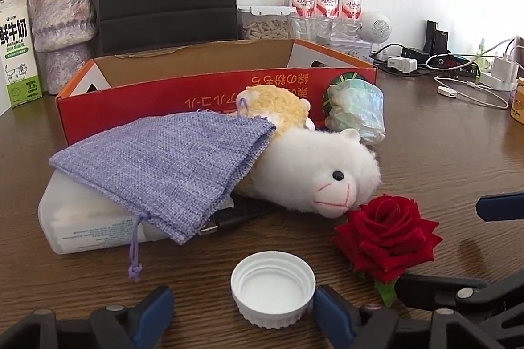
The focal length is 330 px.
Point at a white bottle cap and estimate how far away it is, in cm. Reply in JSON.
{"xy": [273, 290], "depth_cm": 15.7}
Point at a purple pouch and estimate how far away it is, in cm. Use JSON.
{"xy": [166, 165], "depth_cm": 18.5}
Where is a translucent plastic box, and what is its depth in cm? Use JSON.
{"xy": [86, 223], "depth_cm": 18.2}
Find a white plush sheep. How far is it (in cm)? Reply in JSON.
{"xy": [318, 174], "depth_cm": 19.5}
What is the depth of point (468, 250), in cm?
19.5
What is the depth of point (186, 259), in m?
0.196
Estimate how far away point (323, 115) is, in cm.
33.9
